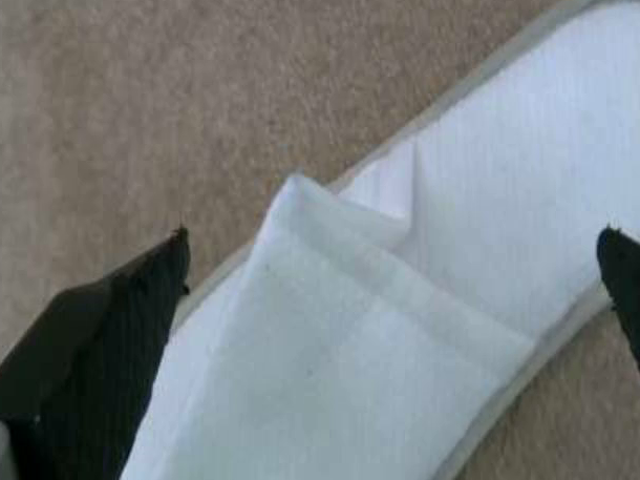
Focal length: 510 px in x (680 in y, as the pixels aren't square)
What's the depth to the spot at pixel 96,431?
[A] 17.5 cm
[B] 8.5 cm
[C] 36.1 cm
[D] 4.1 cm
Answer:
B
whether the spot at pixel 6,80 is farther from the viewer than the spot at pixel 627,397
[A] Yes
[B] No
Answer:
A
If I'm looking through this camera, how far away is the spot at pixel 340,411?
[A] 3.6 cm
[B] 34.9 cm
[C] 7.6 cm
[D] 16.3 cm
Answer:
D
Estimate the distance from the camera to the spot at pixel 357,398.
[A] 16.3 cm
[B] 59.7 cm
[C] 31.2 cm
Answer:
A
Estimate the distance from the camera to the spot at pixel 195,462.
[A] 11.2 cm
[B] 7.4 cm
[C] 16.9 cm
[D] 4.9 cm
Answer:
C
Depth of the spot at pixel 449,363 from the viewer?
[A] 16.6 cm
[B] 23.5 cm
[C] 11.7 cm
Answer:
A
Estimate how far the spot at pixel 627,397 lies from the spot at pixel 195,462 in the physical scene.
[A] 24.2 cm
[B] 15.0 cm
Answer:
B
